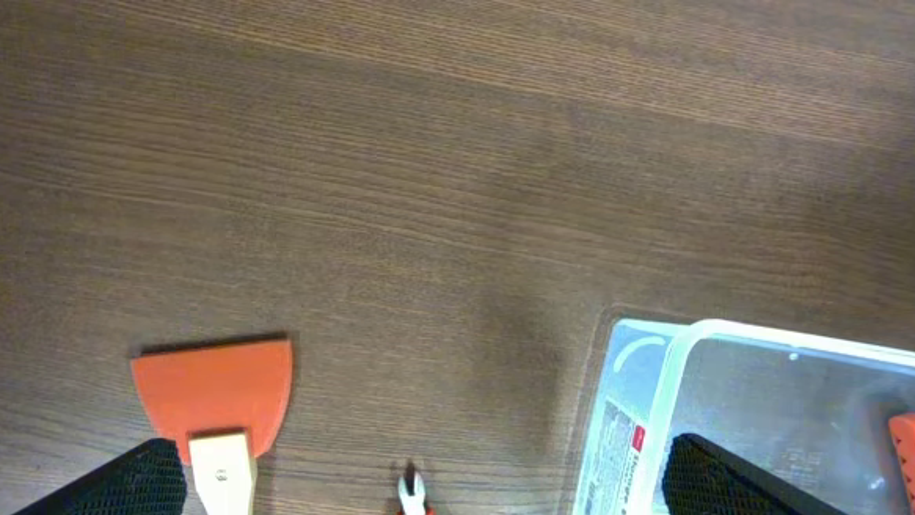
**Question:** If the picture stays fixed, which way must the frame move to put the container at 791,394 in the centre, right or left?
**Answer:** right

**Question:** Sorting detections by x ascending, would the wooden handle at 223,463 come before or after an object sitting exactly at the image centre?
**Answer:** before

